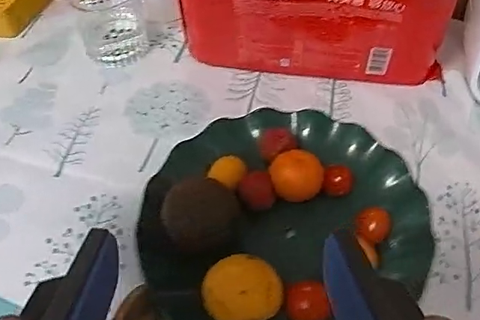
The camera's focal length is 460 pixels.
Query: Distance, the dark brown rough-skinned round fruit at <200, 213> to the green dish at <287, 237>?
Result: 8.4 cm.
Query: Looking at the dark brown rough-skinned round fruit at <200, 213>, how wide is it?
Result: 5.6 cm.
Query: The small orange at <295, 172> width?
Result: 4.5 cm.
